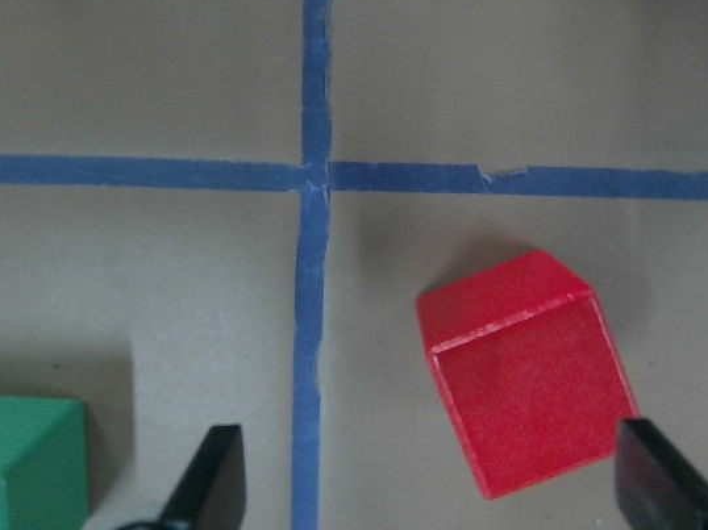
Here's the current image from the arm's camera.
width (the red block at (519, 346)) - 4.9 centimetres.
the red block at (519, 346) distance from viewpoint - 16.6 centimetres.
